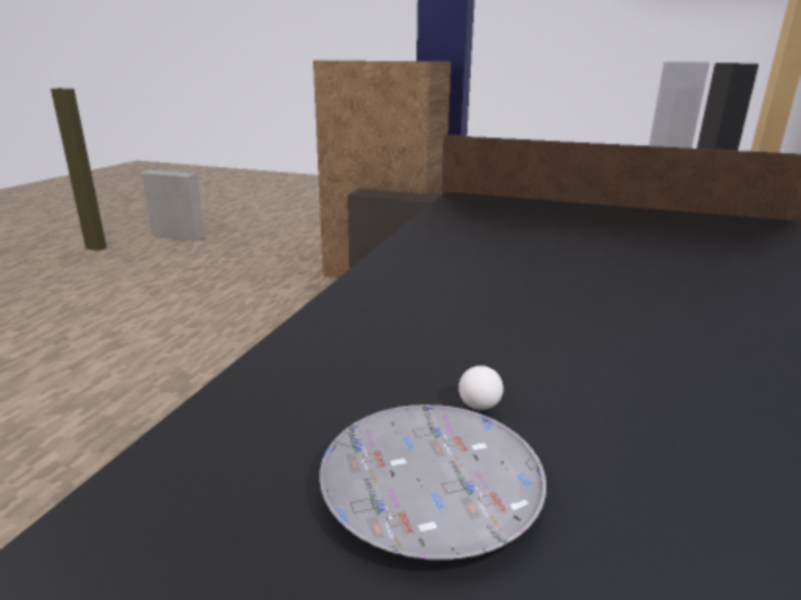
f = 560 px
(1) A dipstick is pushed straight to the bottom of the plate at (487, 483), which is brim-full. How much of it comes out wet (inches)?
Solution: 0.4 inches
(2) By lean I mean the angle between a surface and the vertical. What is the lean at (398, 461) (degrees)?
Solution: 90 degrees
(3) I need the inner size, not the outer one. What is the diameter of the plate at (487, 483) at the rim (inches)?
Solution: 6.4 inches
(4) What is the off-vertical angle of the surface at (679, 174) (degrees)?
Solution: 0 degrees
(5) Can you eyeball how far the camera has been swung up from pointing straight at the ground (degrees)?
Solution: 67 degrees
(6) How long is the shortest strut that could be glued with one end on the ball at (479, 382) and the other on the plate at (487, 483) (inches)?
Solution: 0.4 inches
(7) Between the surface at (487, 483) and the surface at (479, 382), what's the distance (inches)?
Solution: 3.9 inches
